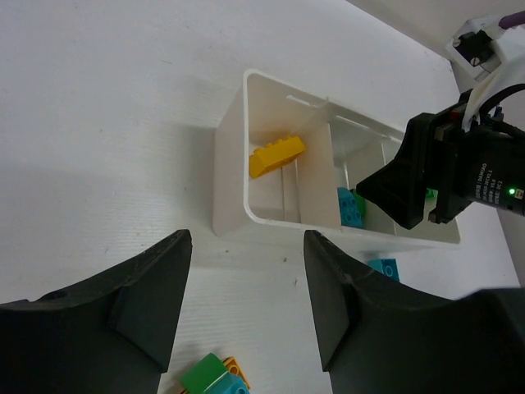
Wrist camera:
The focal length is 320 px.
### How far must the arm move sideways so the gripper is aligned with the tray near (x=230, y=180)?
Estimate: 2.2 centimetres to the left.

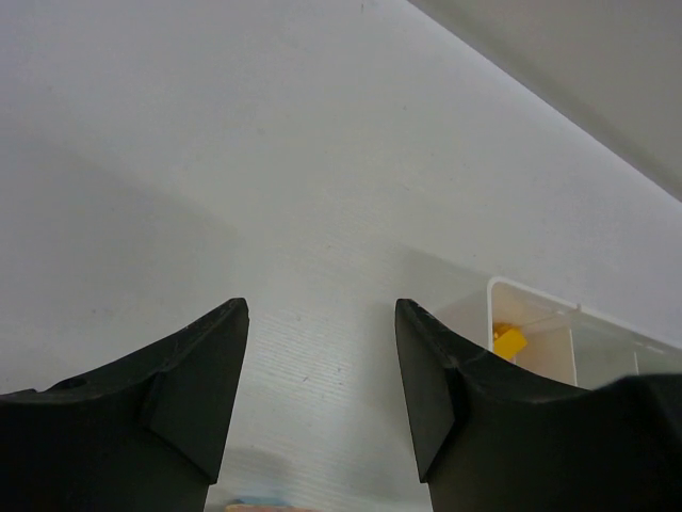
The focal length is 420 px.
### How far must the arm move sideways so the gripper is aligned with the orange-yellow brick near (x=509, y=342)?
Estimate: 15.0 centimetres to the right.

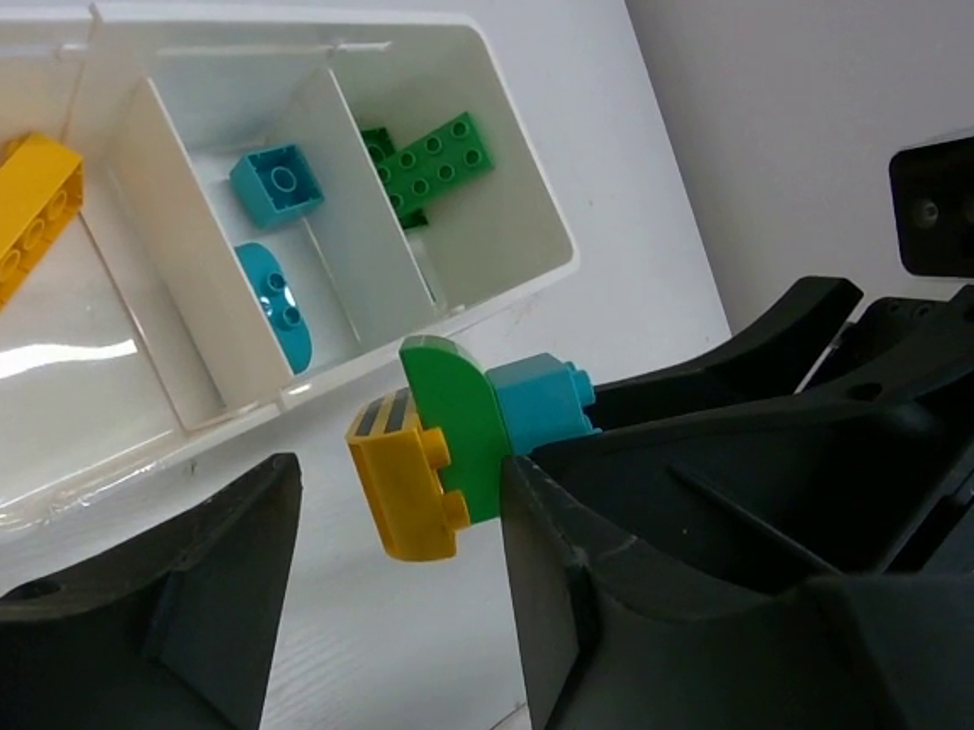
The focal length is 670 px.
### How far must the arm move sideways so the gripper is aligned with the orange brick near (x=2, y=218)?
Estimate: 14.5 centimetres to the left.

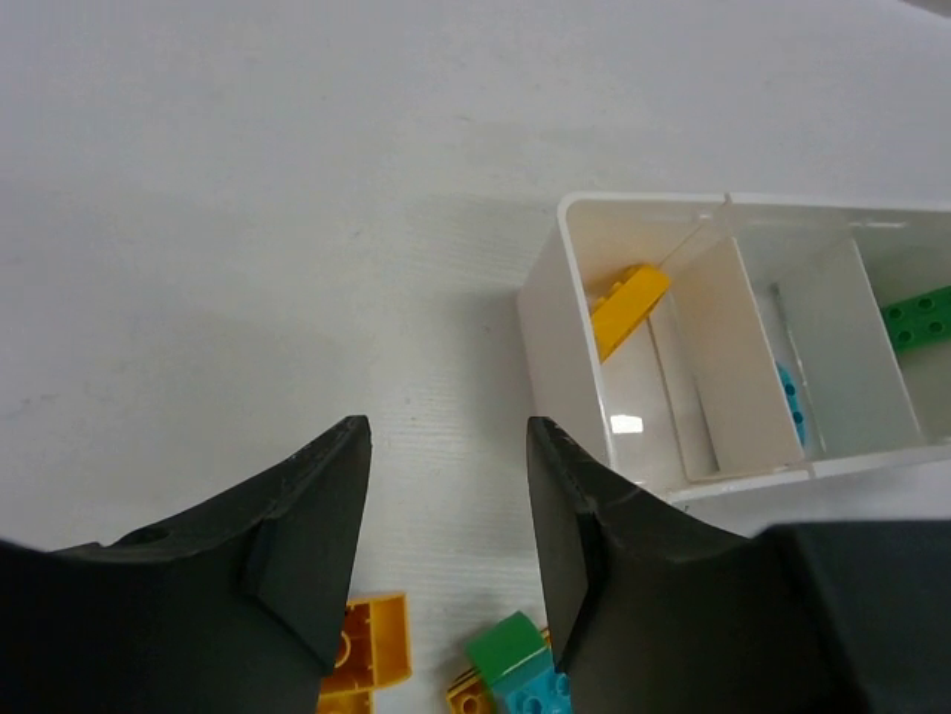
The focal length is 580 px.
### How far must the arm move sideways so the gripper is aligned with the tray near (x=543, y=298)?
Estimate: 3.9 centimetres to the right.

